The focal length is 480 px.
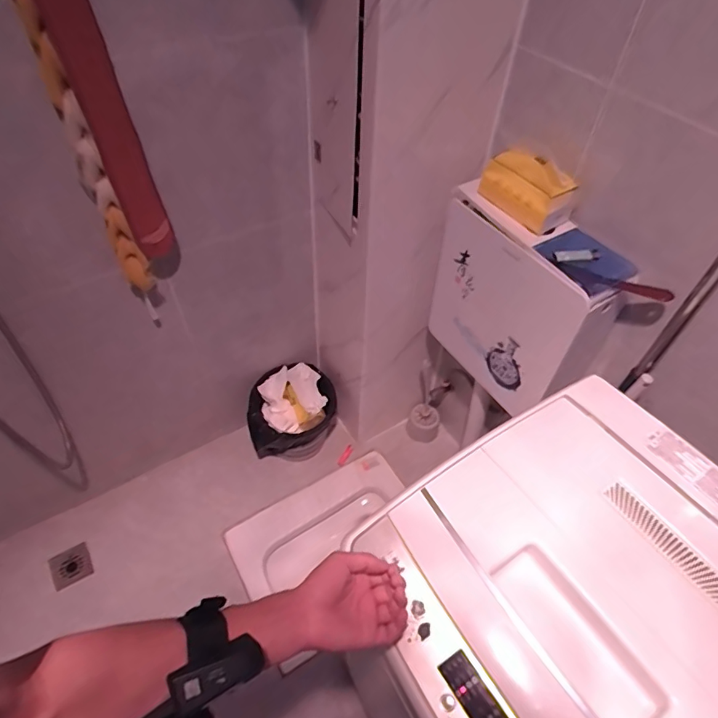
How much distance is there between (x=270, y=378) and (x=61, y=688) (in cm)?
123.2

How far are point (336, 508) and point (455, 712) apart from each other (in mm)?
1074

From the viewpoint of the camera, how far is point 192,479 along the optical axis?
1612 mm

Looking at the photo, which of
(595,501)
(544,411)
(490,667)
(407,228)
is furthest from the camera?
(407,228)

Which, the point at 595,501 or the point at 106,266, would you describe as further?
the point at 106,266

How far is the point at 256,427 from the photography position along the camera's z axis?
144.9cm

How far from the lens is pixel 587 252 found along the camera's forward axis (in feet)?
2.776

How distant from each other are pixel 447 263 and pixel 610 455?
560 millimetres

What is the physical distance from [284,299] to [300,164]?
0.402 meters

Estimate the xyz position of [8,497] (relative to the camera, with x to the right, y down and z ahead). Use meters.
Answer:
(-0.991, 0.391, 1.373)

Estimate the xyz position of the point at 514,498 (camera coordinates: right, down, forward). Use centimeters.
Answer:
(21.0, 18.8, 65.5)

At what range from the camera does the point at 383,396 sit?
5.381ft

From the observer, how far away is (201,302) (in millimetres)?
1280

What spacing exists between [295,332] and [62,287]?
635 mm

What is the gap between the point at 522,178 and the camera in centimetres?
87.6

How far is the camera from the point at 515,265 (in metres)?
0.934

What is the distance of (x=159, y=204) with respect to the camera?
954mm

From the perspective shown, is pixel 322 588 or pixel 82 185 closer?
pixel 322 588

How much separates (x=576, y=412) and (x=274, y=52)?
0.847 meters

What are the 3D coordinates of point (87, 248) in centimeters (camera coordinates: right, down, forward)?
(-56.2, -22.9, 100.3)

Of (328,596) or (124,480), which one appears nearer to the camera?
(328,596)

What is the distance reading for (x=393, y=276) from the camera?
1194 mm

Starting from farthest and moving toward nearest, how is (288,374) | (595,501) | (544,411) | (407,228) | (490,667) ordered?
(288,374) > (407,228) > (544,411) > (595,501) > (490,667)
